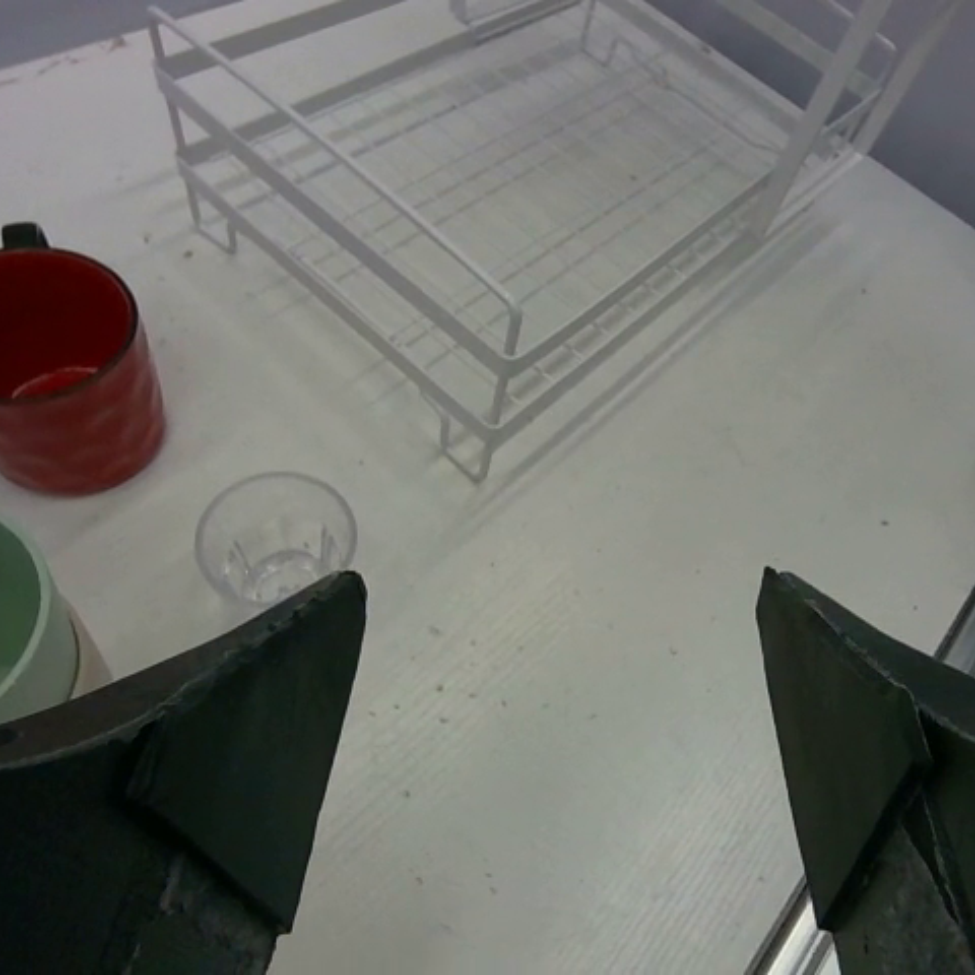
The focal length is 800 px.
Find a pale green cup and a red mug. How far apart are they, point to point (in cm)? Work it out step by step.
Pale green cup: pixel (5, 634), depth ~ 28.3 cm
Red mug: pixel (45, 374), depth ~ 39.9 cm
Offset across the image ~ 13.0 cm
Depth offset = 39.9 - 28.3 = 11.6 cm
Straight-line distance = sqrt(offset across the image**2 + depth offset**2) = sqrt(13.0**2 + 11.6**2) = 17.4 cm
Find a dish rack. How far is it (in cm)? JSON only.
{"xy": [500, 198], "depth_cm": 57.2}
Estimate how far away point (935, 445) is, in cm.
55.1
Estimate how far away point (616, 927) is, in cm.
34.7
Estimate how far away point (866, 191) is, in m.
0.691
